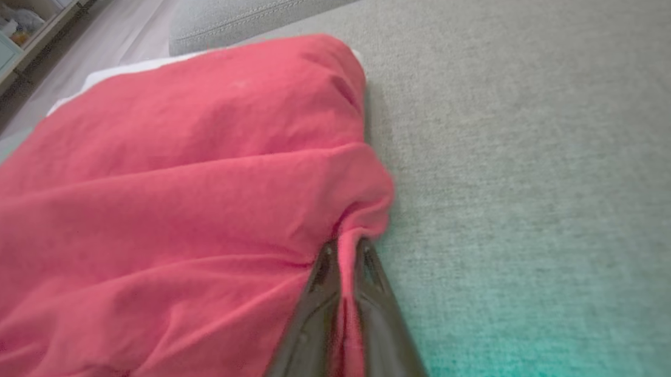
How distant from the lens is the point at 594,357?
6.7cm

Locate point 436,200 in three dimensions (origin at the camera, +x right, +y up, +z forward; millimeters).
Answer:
(36, -4, 105)

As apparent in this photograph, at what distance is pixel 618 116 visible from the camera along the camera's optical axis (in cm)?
10.4

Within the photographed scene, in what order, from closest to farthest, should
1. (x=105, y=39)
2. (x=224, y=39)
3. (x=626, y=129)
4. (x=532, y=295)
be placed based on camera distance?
(x=532, y=295) < (x=626, y=129) < (x=224, y=39) < (x=105, y=39)

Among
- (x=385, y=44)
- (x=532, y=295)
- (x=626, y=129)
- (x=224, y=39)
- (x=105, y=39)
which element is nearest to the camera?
(x=532, y=295)

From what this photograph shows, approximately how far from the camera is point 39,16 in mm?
2054

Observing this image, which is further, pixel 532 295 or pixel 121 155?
pixel 121 155

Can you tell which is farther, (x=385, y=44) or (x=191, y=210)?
(x=385, y=44)

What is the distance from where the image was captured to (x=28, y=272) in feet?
0.315

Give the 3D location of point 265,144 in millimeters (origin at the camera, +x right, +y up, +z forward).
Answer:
(-24, 15, 104)

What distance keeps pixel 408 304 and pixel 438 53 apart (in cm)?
12.6

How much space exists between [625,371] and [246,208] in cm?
10.9

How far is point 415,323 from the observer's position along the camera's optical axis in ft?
0.276

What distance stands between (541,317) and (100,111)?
0.176 metres

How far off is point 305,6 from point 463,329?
1.314ft

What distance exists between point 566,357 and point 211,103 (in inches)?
5.21

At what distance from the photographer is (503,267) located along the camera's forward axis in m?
0.086

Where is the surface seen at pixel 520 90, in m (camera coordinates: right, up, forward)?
(0.076, 0.040, 0.124)

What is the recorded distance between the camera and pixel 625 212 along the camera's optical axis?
85mm

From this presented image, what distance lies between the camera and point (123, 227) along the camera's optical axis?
0.095 metres

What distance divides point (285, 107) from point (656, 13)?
6.73 inches

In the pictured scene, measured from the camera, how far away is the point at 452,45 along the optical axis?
0.509ft
